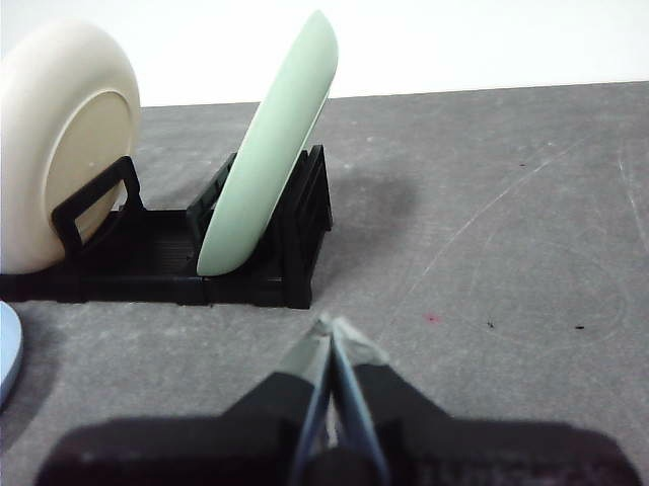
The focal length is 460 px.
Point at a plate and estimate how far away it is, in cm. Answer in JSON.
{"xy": [285, 118], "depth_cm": 24.4}
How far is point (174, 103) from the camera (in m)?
0.791
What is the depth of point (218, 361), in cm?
29.1
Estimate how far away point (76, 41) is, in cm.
29.4
